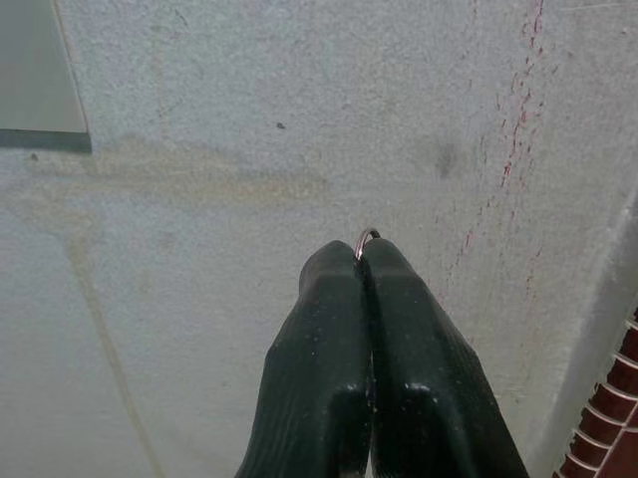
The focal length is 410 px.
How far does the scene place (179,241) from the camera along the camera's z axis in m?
0.223

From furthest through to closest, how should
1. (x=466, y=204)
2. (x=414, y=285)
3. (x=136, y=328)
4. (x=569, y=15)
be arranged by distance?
1. (x=136, y=328)
2. (x=466, y=204)
3. (x=569, y=15)
4. (x=414, y=285)

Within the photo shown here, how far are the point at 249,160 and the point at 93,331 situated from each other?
0.562 ft

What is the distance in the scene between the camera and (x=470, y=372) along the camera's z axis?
62 mm

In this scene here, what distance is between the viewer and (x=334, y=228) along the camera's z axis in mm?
205

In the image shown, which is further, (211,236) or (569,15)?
(211,236)

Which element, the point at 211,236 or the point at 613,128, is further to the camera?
the point at 211,236

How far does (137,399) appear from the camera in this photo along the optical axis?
0.302 m

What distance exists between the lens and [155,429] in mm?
319

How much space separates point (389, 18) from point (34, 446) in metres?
0.435

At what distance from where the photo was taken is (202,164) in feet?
0.652

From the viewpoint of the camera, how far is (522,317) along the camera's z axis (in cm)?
21.4

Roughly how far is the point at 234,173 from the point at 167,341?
0.132m

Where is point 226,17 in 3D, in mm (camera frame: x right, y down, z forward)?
(-36, -87, 163)

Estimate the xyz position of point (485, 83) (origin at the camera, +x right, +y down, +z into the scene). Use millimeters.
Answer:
(68, -60, 162)

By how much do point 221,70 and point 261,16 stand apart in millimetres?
28

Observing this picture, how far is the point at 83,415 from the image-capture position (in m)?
0.324

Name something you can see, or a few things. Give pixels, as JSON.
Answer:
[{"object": "key ring", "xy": [366, 236]}]
